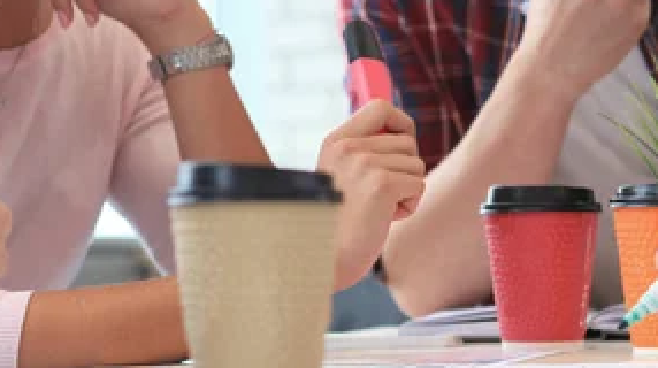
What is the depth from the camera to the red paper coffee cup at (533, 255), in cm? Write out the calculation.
Opposite edges: (540, 185), (540, 343)
Physical size parallel to the image plane ≈ 13.2 cm
Size in pixels = 343 - 185 = 158 px
Focal length ≈ 1580 px
Depth = focal length * physical size / size in pixels = 1580 * 13.2 / 158 = 132.0 cm
